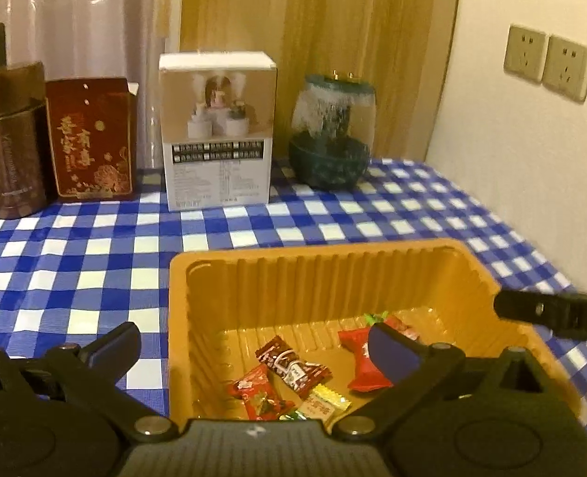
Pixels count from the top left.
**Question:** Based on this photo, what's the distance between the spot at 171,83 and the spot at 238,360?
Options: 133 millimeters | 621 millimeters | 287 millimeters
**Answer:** 287 millimeters

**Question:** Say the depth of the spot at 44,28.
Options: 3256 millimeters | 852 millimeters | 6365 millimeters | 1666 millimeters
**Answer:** 852 millimeters

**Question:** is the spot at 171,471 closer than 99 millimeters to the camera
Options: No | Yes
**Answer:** Yes

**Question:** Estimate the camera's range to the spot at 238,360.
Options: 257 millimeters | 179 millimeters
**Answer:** 257 millimeters

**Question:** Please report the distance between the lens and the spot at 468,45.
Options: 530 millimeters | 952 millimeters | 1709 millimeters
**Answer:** 530 millimeters

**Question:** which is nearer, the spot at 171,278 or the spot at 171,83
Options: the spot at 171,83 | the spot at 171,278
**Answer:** the spot at 171,278

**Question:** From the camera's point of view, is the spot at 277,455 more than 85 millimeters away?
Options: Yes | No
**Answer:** No

